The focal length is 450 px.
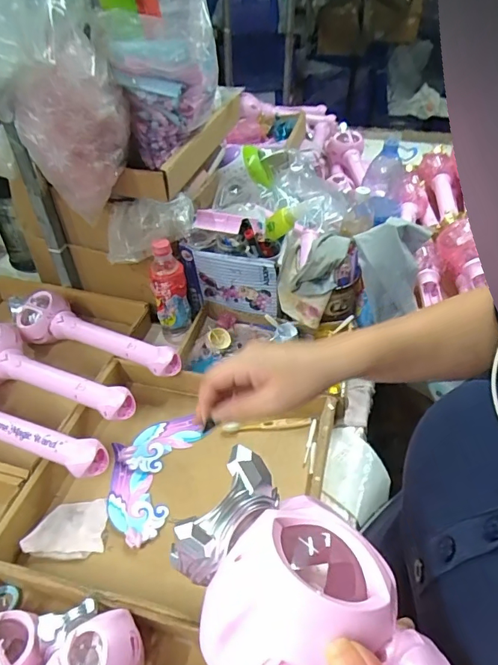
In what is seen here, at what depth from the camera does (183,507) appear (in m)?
0.626

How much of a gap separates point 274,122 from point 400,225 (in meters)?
0.735

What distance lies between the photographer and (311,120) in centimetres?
156.6

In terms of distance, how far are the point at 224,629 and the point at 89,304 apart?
2.649 ft

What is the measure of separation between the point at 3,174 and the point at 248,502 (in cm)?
73.1

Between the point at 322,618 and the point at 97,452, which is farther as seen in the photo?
the point at 97,452

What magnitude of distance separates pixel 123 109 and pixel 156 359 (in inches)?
15.22

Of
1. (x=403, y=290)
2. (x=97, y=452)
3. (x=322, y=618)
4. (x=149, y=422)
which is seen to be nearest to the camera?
(x=322, y=618)

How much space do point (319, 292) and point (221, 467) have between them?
13.53 inches

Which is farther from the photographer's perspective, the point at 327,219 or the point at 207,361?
the point at 327,219

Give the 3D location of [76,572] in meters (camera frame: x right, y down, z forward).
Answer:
(-0.213, 0.296, 0.559)

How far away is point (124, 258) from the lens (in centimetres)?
78.6

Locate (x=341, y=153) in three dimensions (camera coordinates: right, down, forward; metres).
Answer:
(0.276, -0.531, 1.343)

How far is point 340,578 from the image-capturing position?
0.644ft

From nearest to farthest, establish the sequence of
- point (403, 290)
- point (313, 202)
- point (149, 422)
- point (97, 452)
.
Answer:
point (97, 452), point (149, 422), point (403, 290), point (313, 202)

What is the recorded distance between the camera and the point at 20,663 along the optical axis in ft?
1.435

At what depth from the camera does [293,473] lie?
2.196 feet

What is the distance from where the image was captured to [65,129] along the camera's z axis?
60.9 centimetres

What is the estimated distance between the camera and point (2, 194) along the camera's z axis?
2.929 feet

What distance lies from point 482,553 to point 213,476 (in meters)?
0.494

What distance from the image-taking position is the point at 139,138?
0.766 metres

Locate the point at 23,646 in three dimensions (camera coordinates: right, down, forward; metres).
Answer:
(-0.228, 0.316, 0.456)

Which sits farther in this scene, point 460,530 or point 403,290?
point 403,290
